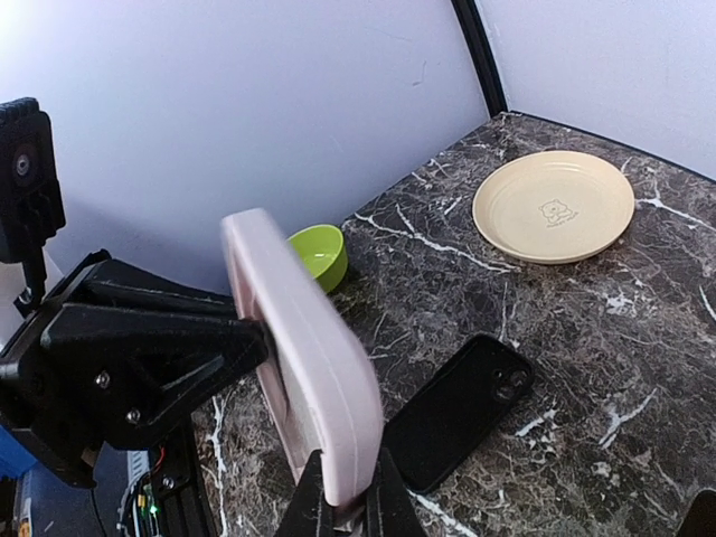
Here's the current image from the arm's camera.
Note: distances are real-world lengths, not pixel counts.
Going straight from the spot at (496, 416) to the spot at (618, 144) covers 17.5 inches.
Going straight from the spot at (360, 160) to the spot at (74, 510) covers 29.2 inches.
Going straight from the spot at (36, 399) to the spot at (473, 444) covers 11.8 inches.
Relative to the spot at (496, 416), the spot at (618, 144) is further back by 6.3 inches.
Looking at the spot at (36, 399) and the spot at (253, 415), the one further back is the spot at (253, 415).
